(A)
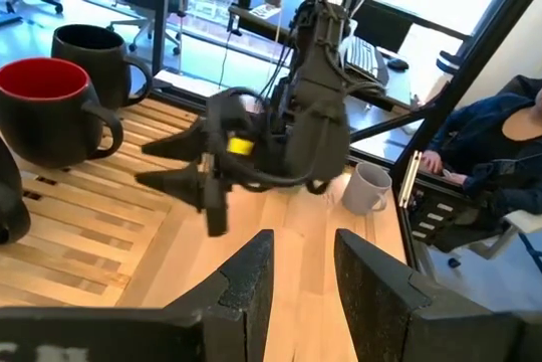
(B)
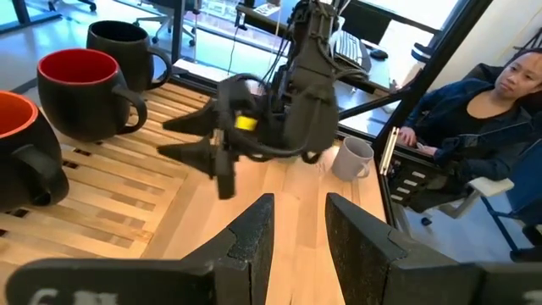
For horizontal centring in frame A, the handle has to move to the right.
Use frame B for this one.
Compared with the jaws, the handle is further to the left in the image.
